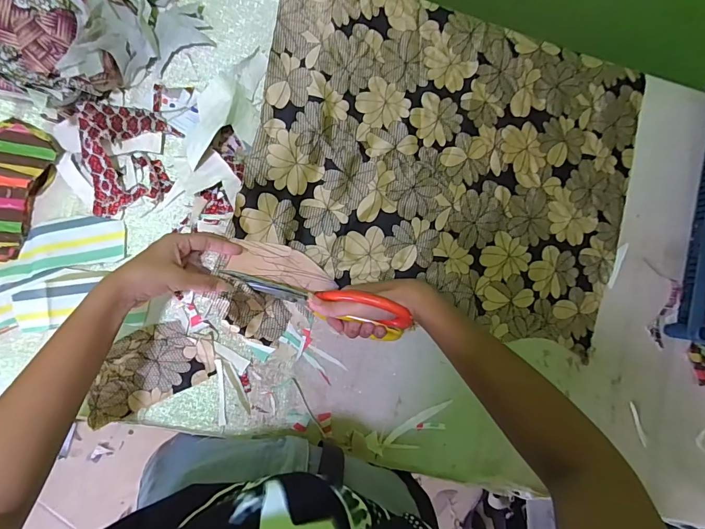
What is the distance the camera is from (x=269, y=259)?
464mm

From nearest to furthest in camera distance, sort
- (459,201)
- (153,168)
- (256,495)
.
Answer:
(256,495) < (153,168) < (459,201)

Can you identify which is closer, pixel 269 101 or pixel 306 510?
pixel 306 510

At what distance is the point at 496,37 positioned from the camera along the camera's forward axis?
553 millimetres

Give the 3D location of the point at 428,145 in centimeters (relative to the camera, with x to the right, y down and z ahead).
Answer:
(9.6, -15.5, 53.0)

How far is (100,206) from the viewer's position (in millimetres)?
436

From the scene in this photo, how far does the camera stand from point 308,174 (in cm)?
48.8

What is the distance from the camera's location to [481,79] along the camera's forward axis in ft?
1.801

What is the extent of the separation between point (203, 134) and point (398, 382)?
38.1 cm

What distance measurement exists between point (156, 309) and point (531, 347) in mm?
478

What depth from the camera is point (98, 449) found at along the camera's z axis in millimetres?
1069

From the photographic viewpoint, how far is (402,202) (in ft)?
1.697

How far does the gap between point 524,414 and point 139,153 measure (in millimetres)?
475

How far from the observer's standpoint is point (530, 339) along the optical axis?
1.807ft

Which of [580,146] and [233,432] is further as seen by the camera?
[580,146]

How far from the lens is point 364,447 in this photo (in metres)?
0.491

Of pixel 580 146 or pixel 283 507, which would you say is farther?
pixel 580 146

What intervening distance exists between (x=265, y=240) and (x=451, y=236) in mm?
238

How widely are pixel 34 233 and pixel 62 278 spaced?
63 millimetres

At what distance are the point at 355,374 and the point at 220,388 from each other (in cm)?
16.3

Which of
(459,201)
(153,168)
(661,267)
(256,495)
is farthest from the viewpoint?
(661,267)

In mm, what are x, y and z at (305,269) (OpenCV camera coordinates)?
(-57, 6, 475)

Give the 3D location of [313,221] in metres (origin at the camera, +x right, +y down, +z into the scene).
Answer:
(-0.050, -0.053, 0.493)
